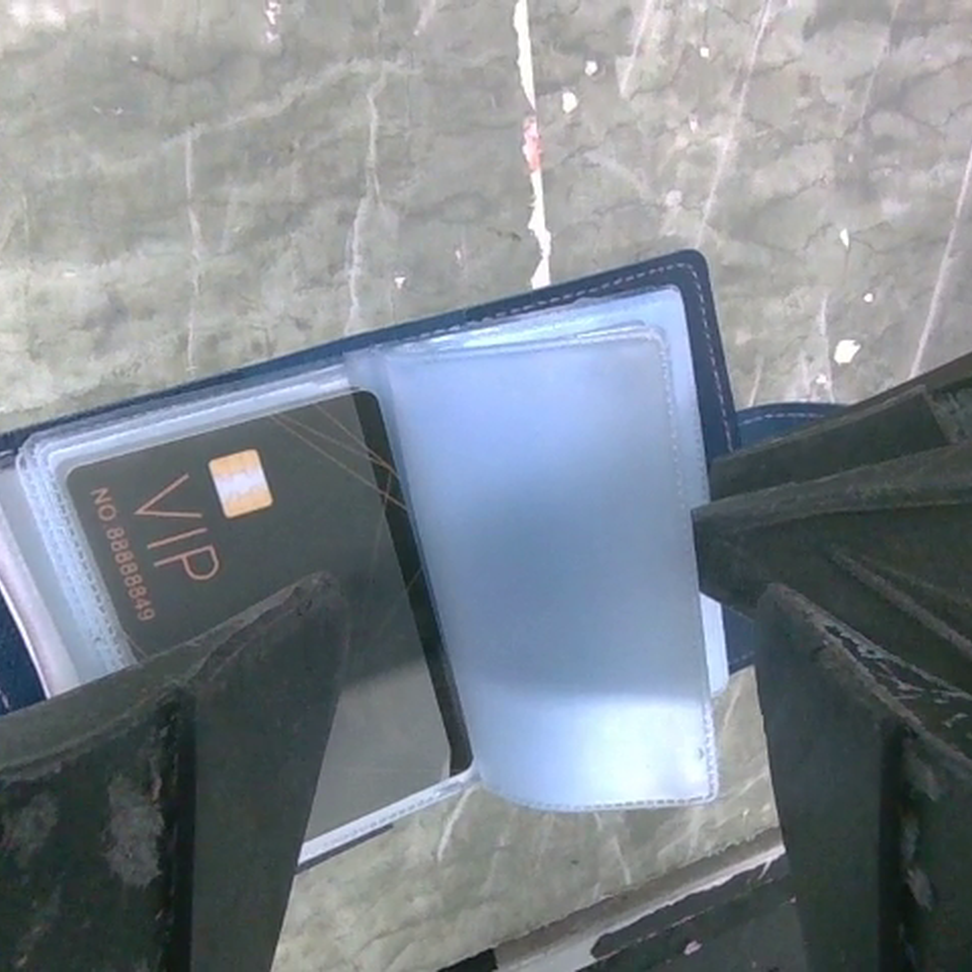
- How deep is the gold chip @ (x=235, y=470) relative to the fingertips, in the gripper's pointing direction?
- About 2.0 centimetres
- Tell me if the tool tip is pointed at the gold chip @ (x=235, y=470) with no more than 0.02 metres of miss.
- No
